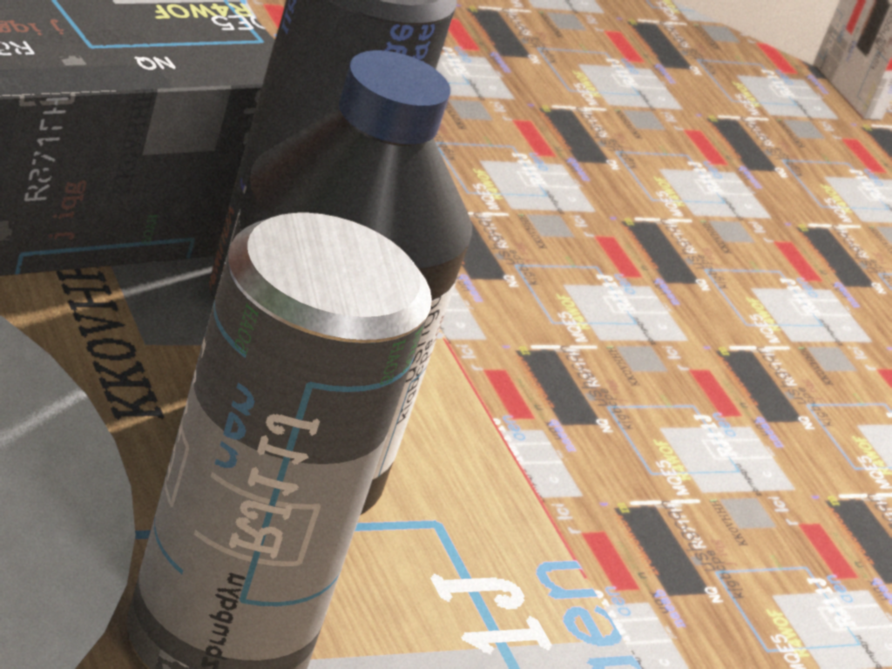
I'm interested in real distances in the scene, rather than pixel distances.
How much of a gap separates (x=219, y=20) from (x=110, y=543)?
234mm

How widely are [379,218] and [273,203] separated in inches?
1.24

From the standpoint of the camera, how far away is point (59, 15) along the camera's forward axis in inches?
30.10

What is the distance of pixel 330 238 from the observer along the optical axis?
576 millimetres

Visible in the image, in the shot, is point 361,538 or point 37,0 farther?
point 37,0

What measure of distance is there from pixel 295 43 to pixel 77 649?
8.59 inches

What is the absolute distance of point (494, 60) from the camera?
298.6cm

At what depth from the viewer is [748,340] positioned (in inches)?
101.67

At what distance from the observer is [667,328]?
2552 millimetres

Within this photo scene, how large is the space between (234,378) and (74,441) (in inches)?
4.81

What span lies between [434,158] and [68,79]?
14.6cm

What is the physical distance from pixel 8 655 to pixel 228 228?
0.212 meters

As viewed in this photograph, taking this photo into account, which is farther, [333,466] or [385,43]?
[385,43]

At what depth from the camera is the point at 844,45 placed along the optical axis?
3.204 m

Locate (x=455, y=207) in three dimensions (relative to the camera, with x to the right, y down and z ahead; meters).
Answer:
(0.003, -0.037, 0.661)

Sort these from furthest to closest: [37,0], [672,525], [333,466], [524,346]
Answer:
1. [524,346]
2. [672,525]
3. [37,0]
4. [333,466]

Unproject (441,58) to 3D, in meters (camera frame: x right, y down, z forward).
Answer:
(-0.006, -0.361, 2.946)

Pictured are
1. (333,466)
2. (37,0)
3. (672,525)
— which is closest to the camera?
(333,466)

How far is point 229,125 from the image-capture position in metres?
0.768

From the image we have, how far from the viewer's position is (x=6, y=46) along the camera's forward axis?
0.737 m

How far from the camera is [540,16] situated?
3.140 m

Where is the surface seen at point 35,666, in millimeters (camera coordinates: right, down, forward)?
(-107, 87, 587)
